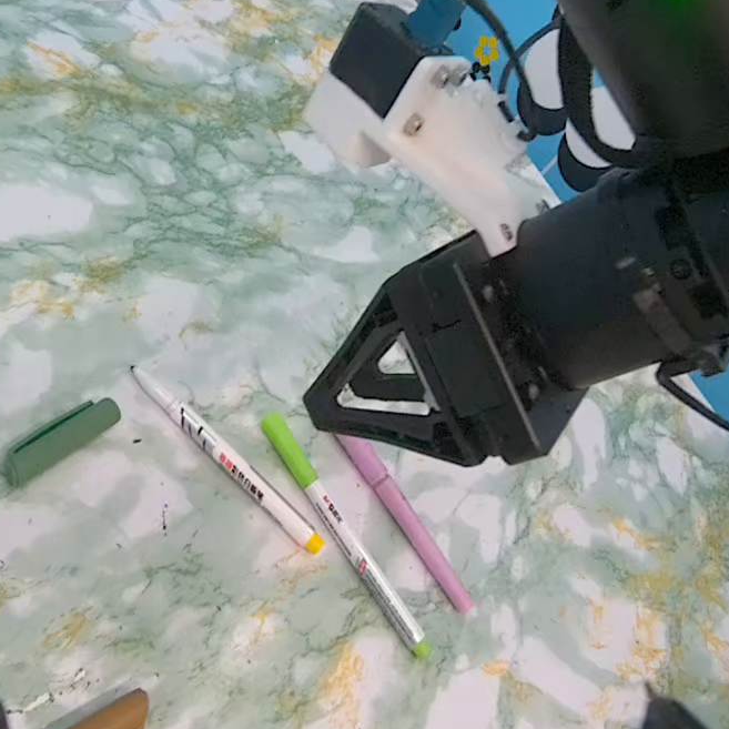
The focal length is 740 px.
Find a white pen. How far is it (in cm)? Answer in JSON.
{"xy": [168, 401], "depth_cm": 38.0}
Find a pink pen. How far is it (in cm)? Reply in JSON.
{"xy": [464, 604], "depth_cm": 41.0}
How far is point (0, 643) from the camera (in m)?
0.289
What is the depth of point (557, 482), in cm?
51.9
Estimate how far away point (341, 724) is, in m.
0.343
